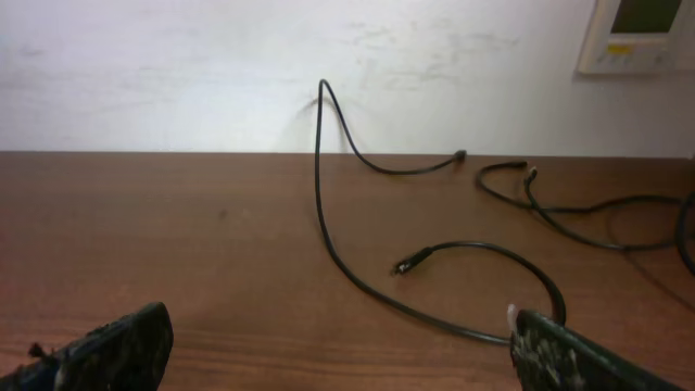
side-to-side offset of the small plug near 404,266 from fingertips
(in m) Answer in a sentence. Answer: With respect to the gripper tips, the lateral displacement of the small plug near 404,266 is 0.059 meters to the right.
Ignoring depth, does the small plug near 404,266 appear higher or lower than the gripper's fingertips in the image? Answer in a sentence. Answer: The small plug near 404,266 is higher in the image.
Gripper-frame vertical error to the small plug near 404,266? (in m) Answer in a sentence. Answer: The TCP, moving up or down in the end effector's frame to center on the small plug near 404,266, needs to go 0.142 meters down.
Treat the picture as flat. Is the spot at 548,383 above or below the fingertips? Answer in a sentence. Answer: In the picture, the spot at 548,383 is below the fingertips.
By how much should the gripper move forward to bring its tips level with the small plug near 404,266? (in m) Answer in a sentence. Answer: To be level with the small plug near 404,266, the gripper must still advance 0.221 meters.
